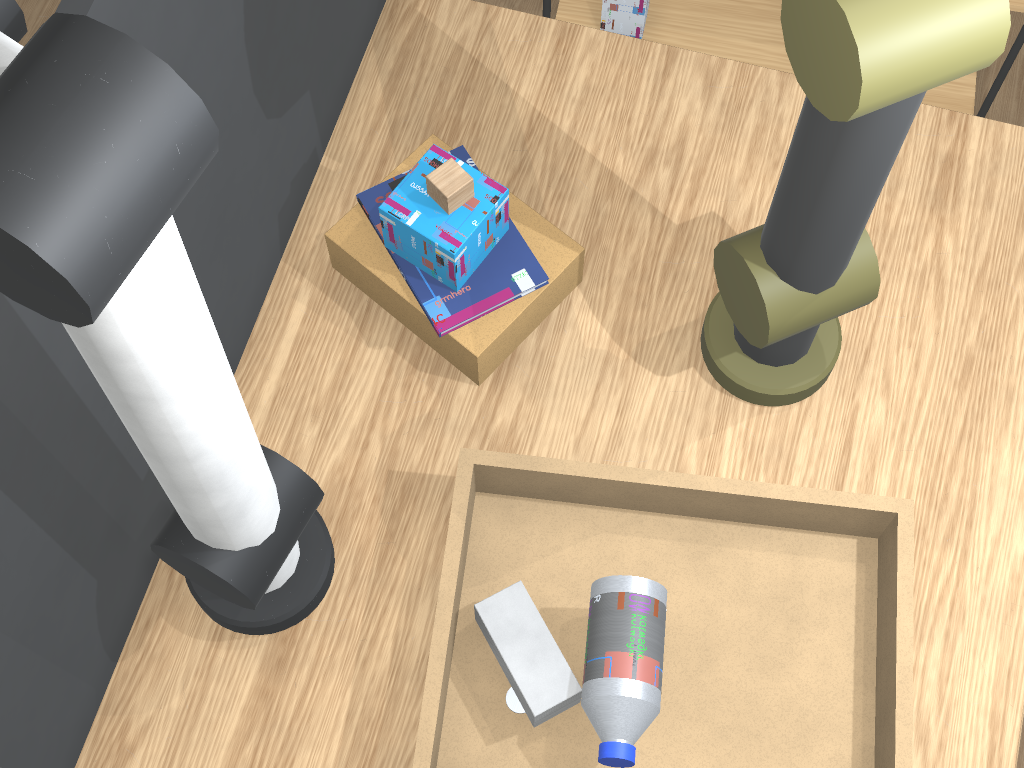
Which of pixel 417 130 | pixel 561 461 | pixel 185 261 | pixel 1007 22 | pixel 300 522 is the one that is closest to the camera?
pixel 185 261

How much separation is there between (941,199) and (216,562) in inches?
32.29

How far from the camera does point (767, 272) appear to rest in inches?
46.28

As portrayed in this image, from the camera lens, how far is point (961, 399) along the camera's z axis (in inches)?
52.83

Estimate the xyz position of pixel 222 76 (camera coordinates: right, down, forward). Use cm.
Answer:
(-23.3, -24.8, 112.7)

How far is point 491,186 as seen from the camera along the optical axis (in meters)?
1.268

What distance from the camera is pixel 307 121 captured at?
4.512ft

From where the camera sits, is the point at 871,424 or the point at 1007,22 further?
the point at 871,424

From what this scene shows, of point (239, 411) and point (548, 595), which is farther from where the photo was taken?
point (548, 595)

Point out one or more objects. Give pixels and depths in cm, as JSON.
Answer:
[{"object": "box", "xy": [440, 231], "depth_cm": 124.9}, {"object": "block", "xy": [527, 653], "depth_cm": 118.6}]

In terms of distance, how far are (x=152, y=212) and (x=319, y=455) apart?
2.239 ft

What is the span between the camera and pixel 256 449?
39.55 inches

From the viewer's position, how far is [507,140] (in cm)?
146.4

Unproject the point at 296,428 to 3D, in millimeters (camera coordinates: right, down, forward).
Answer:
(-205, 42, 1331)

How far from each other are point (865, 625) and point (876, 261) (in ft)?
1.066

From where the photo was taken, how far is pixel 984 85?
7.509ft

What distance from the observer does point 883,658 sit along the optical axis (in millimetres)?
1209

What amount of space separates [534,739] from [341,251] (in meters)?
0.491
